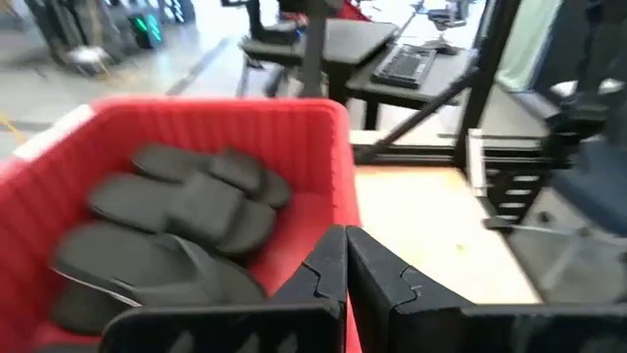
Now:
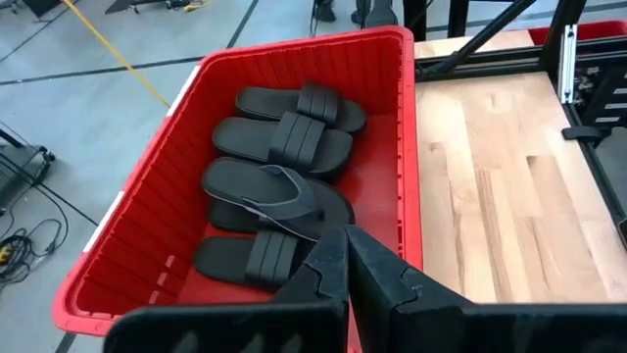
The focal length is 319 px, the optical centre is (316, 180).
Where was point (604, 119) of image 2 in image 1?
[505, 217]
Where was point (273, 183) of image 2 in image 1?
[163, 262]
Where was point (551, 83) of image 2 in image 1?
[463, 179]
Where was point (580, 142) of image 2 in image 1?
[499, 232]
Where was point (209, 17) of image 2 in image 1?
[128, 93]
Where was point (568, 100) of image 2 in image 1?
[481, 193]
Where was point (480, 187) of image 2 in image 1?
hidden
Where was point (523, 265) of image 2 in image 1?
out of view
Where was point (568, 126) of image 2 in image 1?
[486, 217]
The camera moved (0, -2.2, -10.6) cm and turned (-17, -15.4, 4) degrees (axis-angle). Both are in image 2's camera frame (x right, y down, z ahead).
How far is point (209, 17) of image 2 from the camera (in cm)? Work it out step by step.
Same point in image 1: (128, 93)
Lens distortion: small
Without the rotation = (128, 93) rotated by (17, 15.4, -4) degrees = (206, 8)
Disparity in y = 8 - 17 = -9 px, too small to triangulate
Estimated depth ~ 354.3 cm
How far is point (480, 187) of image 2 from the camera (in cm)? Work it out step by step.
Same point in image 1: hidden, so can't triangulate
Estimated depth ~ 58.5 cm
